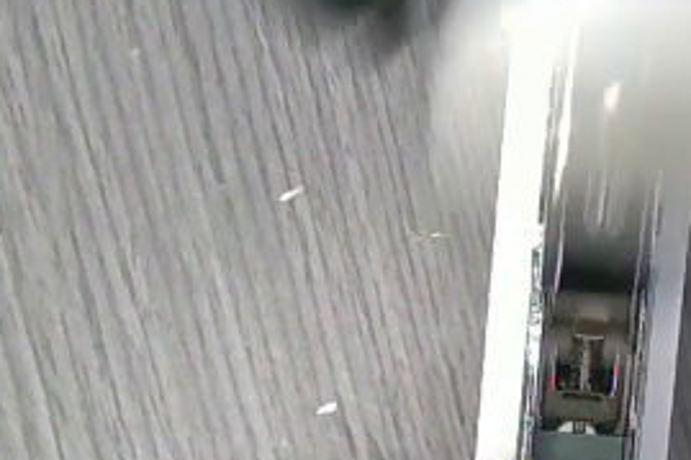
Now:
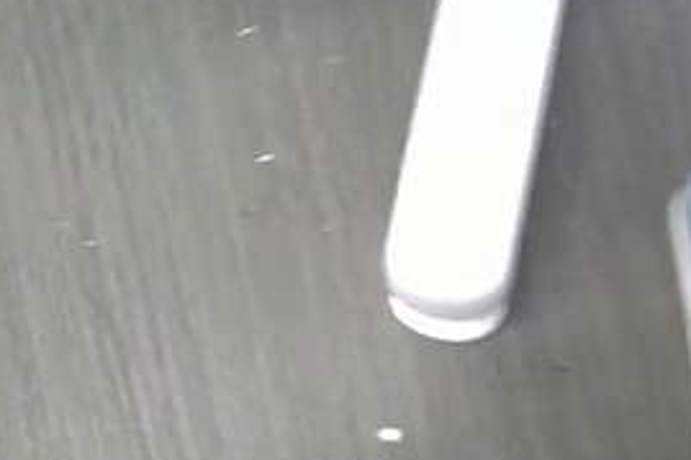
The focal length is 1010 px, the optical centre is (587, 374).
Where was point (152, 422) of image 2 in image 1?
out of view
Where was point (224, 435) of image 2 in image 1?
out of view
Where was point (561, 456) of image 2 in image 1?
out of view
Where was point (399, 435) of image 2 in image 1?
out of view
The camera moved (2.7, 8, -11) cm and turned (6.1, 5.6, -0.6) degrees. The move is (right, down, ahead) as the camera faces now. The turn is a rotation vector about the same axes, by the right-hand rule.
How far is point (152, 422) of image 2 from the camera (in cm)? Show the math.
Match in image 1: out of view, so can't triangulate
Estimated depth ≈ 26.0 cm
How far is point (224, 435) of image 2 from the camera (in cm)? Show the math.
Match in image 1: out of view, so can't triangulate
Estimated depth ≈ 26.2 cm
